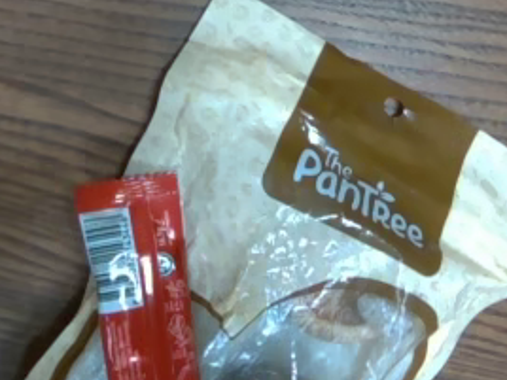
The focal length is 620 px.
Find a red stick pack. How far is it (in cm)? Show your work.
Pixel: (129, 208)
Endpoints: (103, 336), (191, 325)
Apparent size = √((191 - 103)² + (336 - 325)²) = 89 px
Actual size ≈ 2.8 cm
Distance from the camera = focal length · actual size / apparent size = 620 · 2.8 / 89 = 19.5 cm
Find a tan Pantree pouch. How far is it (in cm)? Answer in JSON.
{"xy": [369, 212], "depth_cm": 20.7}
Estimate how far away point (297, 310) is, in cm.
20.7
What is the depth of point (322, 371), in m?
0.211
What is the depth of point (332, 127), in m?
0.213
